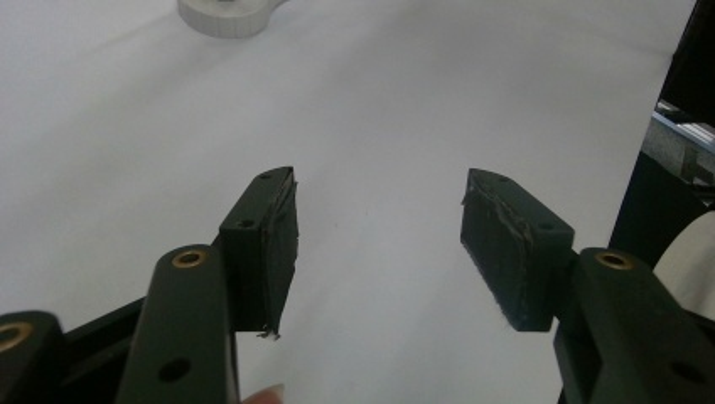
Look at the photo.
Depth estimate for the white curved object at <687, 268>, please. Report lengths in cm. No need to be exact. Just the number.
31
